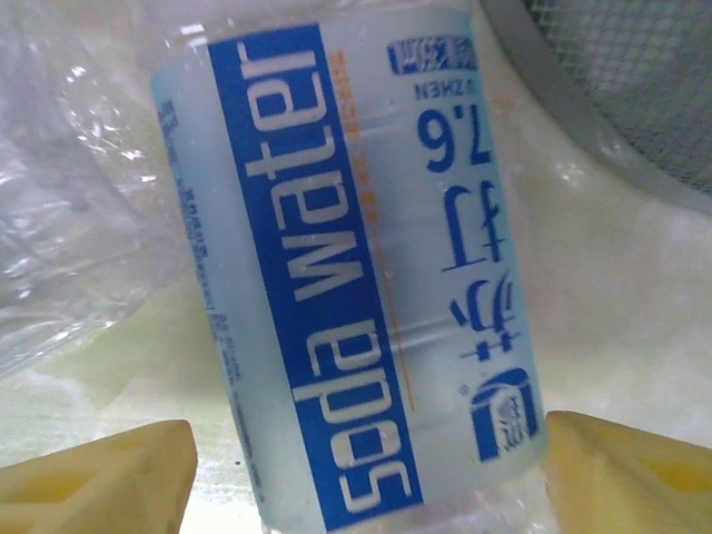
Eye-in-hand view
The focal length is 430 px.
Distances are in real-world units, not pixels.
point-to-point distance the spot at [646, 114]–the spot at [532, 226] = 0.040m
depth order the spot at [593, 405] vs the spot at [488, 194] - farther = the spot at [593, 405]
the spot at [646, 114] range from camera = 0.100m
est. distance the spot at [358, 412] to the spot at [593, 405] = 0.103m
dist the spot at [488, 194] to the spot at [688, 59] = 0.055m
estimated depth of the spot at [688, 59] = 0.084m
